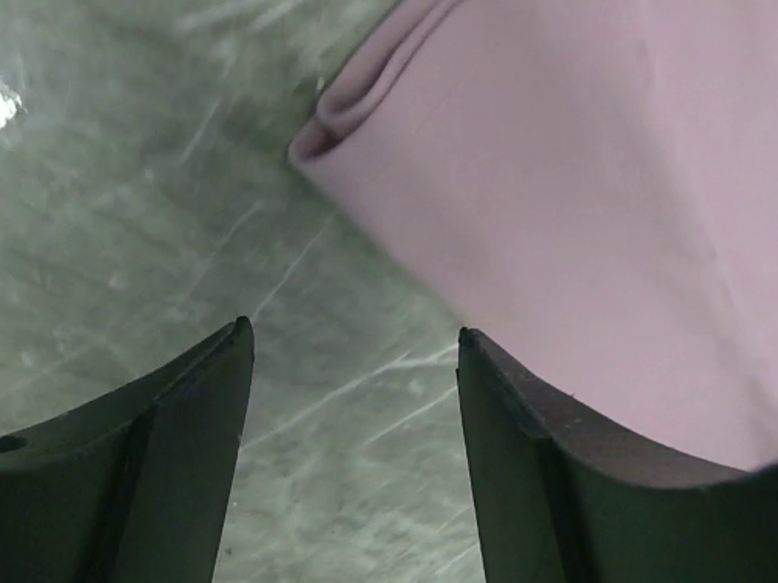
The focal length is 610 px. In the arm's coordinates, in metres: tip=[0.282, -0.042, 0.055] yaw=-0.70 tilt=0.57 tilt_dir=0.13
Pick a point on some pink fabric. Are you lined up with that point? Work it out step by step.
Pink fabric: at (604, 131)
Spot straight below the gripper: (298, 258)
Gap right in the picture ≈ 0.110 m
Gap up in the picture ≈ 0.030 m
Picture right, in the arm's axes = (cos(yaw), sin(yaw)) = (cos(-0.70), sin(-0.70)) = (0.765, -0.644)
Picture up, in the arm's axes = (-sin(yaw), cos(yaw)) = (0.644, 0.765)
Move = gap right · picture right + gap up · picture up = 0.110 · (0.765, -0.644) + 0.030 · (0.644, 0.765) = (0.103, -0.048) m
Target = tip + move = (0.282, -0.042) + (0.103, -0.048) = (0.385, -0.090) m
Distance to move = √(0.103² + (-0.048)²) = 0.114 m
Lined up (within 0.02 m)? 0.114 ≥ 0.02, so no
